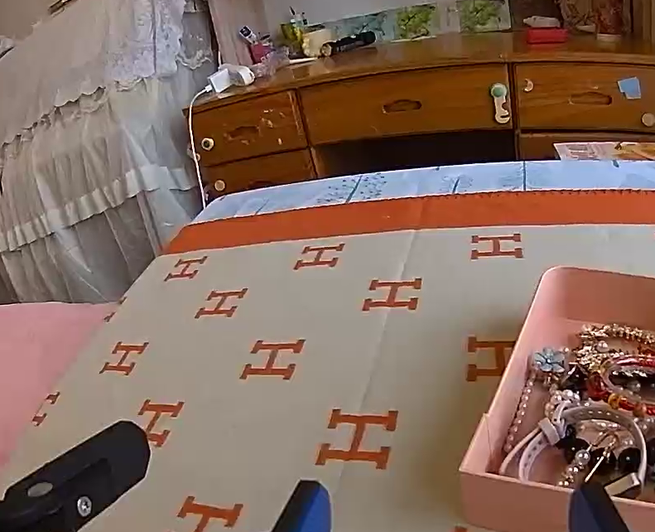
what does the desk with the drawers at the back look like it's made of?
brown wood
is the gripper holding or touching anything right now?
nothing that I can see
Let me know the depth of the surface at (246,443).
About 32.2 cm
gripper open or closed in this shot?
It looks open, with the tips at the bottom edge spread apart.
